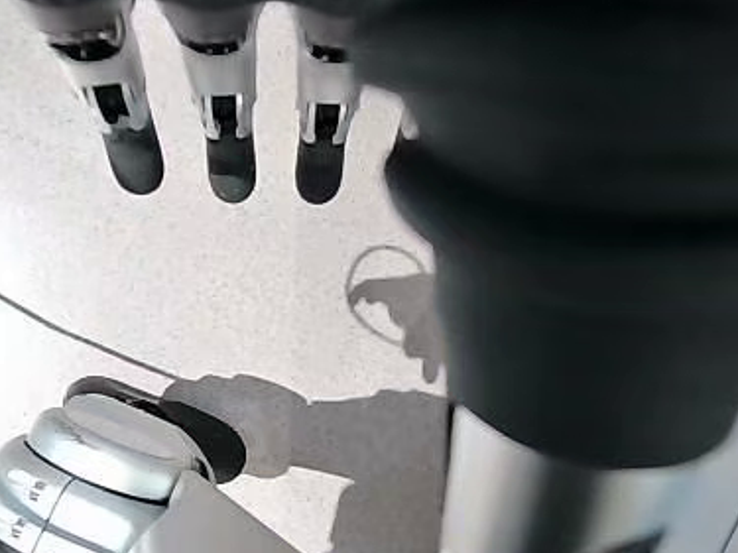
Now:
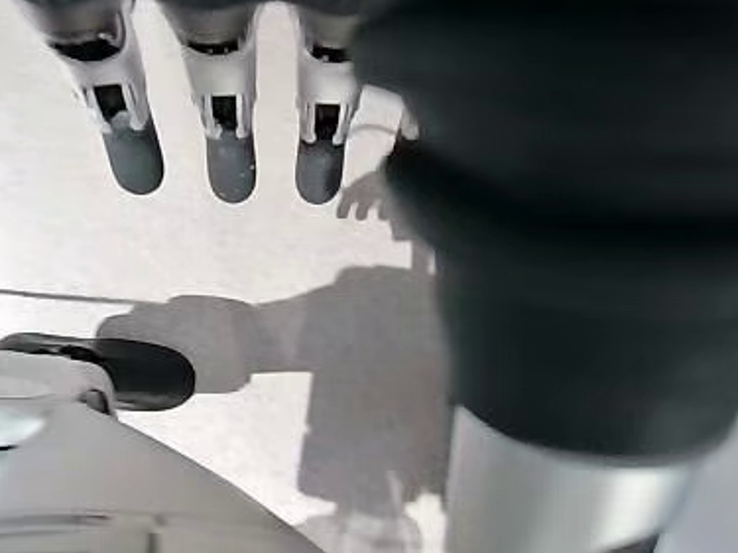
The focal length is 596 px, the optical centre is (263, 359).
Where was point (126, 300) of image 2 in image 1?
[200, 369]
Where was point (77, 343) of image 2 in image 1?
[150, 399]
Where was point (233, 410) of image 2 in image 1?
[268, 497]
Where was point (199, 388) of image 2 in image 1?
[247, 469]
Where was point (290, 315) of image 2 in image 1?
[344, 420]
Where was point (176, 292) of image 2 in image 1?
[246, 372]
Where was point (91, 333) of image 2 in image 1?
[159, 391]
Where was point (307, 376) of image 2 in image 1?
[347, 483]
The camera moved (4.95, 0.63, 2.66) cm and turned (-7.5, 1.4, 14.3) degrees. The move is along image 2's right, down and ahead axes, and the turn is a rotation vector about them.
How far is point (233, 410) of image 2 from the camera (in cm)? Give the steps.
In image 1: (268, 497)
Lens distortion: small
Corrected for the turn = (268, 497) rotated by (7.5, -1.4, -14.3) degrees = (277, 414)
Parallax in x = 277 − 233 = 44 px
Pixels from centre = 277 − 263 = 14 px
Depth = (focal length × move right − pixels from centre × move ahead) ÷ parallax = (596 × 4.95 − 14 × 2.66) ÷ 44 = (2950.2 − 37.24) ÷ 44 = 2912.96 ÷ 44 = 66.2 cm
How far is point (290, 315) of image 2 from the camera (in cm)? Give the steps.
In image 1: (344, 420)
Lens distortion: small
Corrected for the turn = (344, 420) rotated by (7.5, -1.4, -14.3) degrees = (332, 323)
Parallax in x = 332 − 290 = 42 px
Pixels from centre = 332 − 263 = 69 px
Depth = (focal length × move right − pixels from centre × move ahead) ÷ parallax = (596 × 4.95 − 69 × 2.66) ÷ 42 = (2950.2 − 183.54) ÷ 42 = 2766.66 ÷ 42 = 65.9 cm
